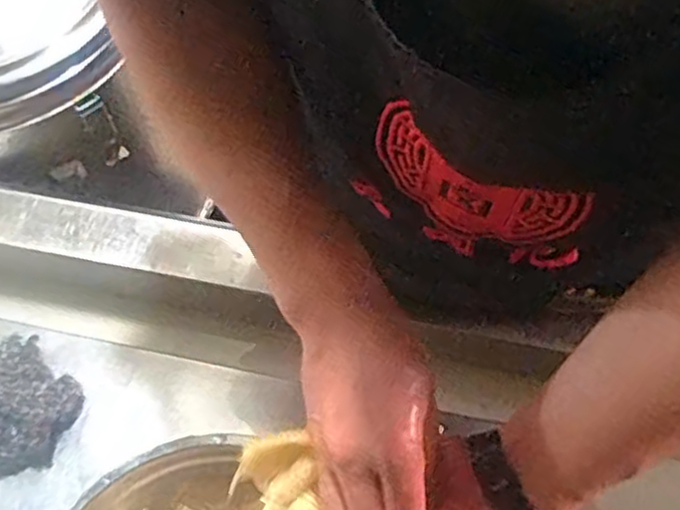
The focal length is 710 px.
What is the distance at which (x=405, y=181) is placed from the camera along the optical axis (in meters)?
0.392

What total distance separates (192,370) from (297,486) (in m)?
0.274

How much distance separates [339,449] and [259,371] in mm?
348

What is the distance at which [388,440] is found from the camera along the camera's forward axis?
384mm

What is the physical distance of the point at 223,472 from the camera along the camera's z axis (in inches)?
23.26

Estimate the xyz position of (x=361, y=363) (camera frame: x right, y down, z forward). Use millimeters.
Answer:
(12, 59, 396)

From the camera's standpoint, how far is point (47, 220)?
2.270ft

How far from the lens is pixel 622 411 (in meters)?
0.392

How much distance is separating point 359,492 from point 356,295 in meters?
0.109

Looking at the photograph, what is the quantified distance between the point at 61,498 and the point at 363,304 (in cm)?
40.8

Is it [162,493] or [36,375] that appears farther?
[36,375]

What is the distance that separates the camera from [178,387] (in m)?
0.704

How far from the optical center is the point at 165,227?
686 mm

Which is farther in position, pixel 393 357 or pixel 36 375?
pixel 36 375

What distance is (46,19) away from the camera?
690mm

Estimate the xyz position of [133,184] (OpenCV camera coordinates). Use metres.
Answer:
(-0.241, -0.083, 0.830)

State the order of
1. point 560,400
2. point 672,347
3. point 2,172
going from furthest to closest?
point 2,172, point 560,400, point 672,347

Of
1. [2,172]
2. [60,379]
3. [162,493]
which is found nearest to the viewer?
[162,493]

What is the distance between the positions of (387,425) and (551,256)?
5.99 inches

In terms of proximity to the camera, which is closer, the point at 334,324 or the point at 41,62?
the point at 334,324

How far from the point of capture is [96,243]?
2.234ft

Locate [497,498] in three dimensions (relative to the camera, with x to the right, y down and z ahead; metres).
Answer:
(0.094, 0.145, 0.433)

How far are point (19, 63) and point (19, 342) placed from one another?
0.882 ft
